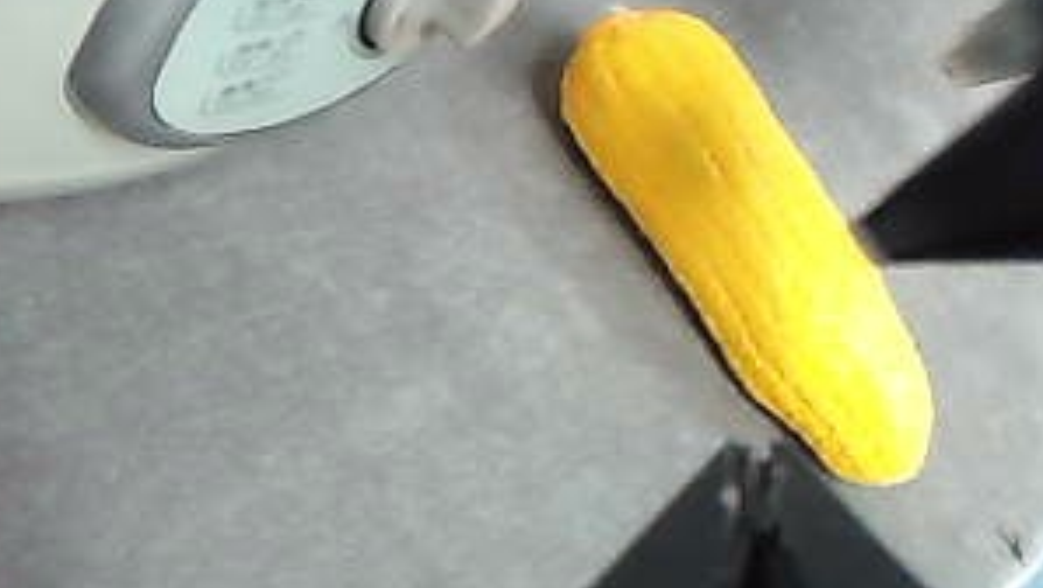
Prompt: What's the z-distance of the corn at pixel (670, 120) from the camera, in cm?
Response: 38.5 centimeters

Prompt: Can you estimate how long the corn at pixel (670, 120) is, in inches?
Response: 5.4 inches

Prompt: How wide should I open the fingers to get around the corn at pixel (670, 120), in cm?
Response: 4.3 centimeters

